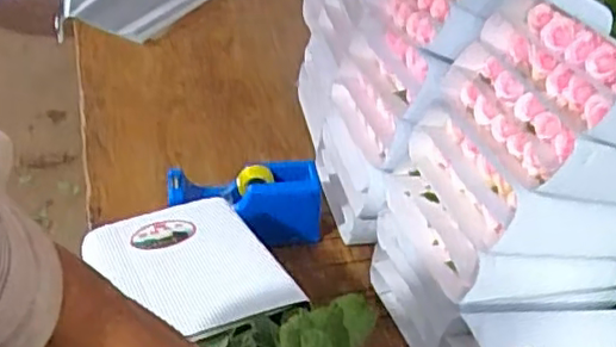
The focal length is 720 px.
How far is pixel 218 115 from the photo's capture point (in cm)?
119.9

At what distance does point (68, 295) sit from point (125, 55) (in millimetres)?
954

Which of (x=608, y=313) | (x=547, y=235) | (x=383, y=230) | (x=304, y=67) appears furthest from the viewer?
(x=304, y=67)

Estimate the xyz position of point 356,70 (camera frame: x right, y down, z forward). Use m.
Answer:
(0.062, -0.130, 0.918)

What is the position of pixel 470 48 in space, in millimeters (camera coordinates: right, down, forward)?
(164, -127, 732)

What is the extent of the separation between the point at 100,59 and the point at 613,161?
2.936 ft

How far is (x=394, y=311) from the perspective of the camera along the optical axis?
2.896ft

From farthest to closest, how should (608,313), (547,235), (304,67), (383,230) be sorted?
1. (304,67)
2. (383,230)
3. (608,313)
4. (547,235)

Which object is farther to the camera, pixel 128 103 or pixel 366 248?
pixel 128 103

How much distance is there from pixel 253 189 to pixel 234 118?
0.332m

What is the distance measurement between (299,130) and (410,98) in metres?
0.353

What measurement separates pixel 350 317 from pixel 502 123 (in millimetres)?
240

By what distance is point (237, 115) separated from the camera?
3.993 feet

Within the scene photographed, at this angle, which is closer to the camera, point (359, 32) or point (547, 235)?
point (547, 235)

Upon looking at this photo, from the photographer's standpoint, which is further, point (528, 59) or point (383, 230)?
point (383, 230)

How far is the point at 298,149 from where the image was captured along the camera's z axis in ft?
3.691

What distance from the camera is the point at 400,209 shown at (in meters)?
0.818

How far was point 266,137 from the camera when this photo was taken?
117.9 centimetres

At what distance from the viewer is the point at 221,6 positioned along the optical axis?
129.9cm

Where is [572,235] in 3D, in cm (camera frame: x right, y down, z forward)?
(25.3, 5.9, 68.9)

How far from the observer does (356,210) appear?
2.962 ft

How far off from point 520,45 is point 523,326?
272 mm

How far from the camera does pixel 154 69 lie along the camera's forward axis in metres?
1.259
